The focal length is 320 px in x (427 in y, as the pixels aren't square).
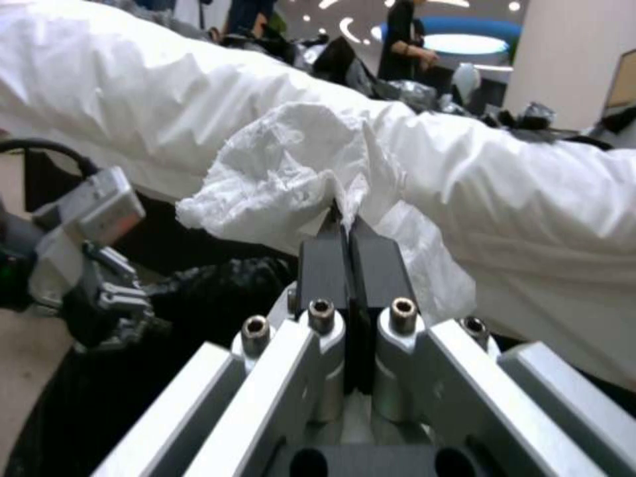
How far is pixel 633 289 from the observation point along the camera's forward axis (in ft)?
1.378

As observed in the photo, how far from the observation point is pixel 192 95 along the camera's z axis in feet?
1.824

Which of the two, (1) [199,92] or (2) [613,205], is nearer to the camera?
(2) [613,205]

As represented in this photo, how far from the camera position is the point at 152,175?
589 millimetres

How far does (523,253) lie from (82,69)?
2.498ft

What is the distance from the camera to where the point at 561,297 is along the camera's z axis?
0.448 m

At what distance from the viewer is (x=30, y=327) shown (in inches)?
28.83

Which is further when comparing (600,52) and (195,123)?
(600,52)

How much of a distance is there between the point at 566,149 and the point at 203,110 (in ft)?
1.844

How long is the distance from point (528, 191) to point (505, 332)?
16.8cm

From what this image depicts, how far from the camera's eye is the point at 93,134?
58.2 cm

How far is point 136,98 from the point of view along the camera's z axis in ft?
1.851

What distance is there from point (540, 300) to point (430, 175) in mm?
209

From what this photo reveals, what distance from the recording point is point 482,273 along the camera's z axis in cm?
47.3

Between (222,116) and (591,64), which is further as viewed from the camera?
(591,64)

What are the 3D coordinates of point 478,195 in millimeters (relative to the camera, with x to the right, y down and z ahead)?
(218, -43, 436)

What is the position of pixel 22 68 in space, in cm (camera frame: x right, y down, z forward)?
(-53.5, -23.1, 57.9)
